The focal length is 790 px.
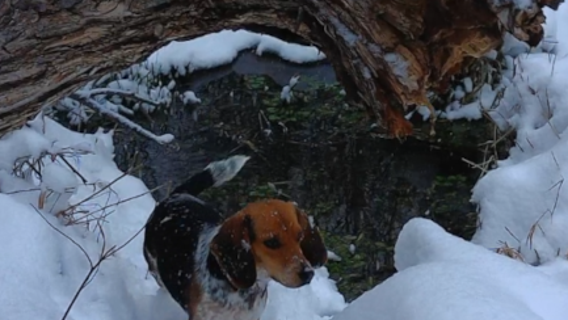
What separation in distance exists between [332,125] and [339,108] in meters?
0.19

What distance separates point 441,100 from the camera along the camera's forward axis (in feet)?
16.5

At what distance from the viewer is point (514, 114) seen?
4700mm

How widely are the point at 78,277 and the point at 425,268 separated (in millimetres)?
1512

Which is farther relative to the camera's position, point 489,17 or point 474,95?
point 474,95

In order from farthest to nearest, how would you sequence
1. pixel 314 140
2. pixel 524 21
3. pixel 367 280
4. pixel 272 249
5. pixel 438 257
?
pixel 314 140, pixel 367 280, pixel 438 257, pixel 272 249, pixel 524 21

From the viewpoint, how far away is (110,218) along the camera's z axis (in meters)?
3.98

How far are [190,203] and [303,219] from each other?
818mm

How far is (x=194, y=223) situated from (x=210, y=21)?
1047 mm

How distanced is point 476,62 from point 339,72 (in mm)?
2600

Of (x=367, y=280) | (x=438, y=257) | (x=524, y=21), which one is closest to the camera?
(x=524, y=21)

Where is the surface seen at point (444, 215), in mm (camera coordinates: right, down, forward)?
(878, 304, 4254)

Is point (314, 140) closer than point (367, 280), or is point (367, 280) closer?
point (367, 280)

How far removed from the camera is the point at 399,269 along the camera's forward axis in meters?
3.52

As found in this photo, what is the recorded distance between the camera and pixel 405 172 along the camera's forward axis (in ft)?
15.2

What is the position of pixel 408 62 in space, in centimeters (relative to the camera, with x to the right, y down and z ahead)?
(35, -27, 220)

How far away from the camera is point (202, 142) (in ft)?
16.2

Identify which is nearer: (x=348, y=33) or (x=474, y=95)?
(x=348, y=33)

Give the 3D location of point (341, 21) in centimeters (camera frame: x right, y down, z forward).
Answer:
(16, -37, 214)

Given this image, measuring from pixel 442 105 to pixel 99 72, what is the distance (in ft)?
10.3

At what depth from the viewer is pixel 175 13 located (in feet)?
7.01

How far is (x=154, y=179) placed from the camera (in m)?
4.64

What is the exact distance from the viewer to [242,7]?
2218 millimetres
